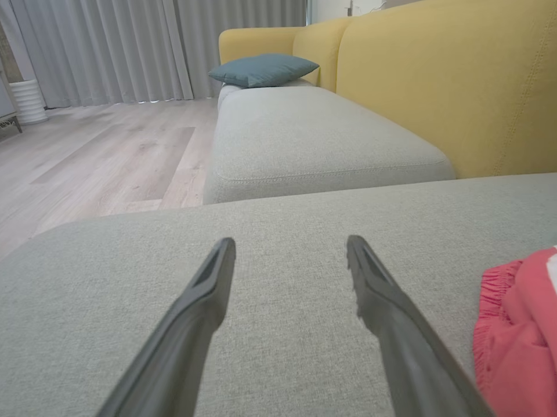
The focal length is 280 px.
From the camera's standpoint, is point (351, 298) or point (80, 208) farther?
point (80, 208)

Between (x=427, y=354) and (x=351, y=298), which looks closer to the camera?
(x=427, y=354)

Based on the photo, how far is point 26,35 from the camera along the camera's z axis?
297.6 cm

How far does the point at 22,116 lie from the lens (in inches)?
101.06

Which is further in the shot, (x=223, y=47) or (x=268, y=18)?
(x=268, y=18)

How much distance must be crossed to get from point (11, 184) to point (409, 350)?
197.1 centimetres

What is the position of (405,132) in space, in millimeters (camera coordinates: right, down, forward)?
(338, -201, 742)

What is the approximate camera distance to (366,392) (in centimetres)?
16.5

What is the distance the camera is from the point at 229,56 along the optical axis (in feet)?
8.33

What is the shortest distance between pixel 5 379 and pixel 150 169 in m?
1.48

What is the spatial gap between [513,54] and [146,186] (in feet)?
4.47

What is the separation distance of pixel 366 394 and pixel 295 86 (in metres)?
1.63

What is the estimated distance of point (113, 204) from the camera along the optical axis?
121.7 centimetres

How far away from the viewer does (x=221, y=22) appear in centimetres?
317.5

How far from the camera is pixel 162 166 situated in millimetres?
1567

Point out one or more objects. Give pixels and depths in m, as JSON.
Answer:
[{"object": "blue pillow", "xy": [261, 68], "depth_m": 1.552}]

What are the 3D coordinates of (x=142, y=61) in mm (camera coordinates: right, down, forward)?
(-1510, -1639, 3229)

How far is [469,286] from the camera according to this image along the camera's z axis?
22.6 centimetres
